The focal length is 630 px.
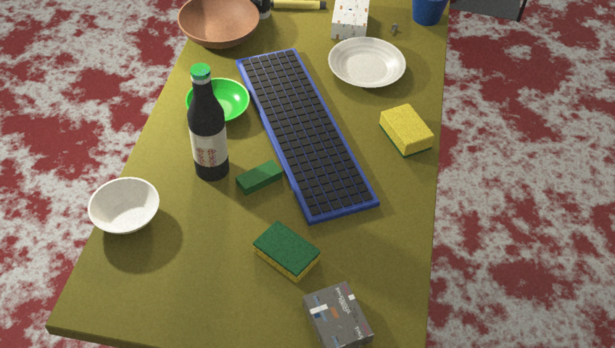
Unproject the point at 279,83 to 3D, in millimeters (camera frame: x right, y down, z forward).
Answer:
(-55, -181, 1247)

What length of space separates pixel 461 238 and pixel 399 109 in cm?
87.2

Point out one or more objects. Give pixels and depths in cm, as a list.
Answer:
- box [337, 317]: 91.3 cm
- bowl [123, 205]: 105.7 cm
- keyboard [306, 138]: 115.4 cm

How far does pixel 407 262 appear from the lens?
100.9 centimetres

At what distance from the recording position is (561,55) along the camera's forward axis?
2523 mm

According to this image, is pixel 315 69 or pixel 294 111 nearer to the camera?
pixel 294 111

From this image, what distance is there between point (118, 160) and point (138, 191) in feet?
3.56

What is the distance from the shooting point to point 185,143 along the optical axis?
1157 mm

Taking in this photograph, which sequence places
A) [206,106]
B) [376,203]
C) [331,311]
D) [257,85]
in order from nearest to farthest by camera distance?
1. [331,311]
2. [206,106]
3. [376,203]
4. [257,85]

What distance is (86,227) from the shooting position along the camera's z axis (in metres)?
1.91

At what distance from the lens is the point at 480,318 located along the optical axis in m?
1.76

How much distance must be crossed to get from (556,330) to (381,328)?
1.02m

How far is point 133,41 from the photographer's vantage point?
248.4 centimetres

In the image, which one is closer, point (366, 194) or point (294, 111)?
point (366, 194)

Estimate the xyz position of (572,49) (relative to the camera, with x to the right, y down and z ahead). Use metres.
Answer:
(1.076, -0.505, 2.550)

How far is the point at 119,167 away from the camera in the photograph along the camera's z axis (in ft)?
6.78

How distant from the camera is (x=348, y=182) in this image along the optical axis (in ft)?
3.58

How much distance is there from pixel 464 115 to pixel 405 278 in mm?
1408
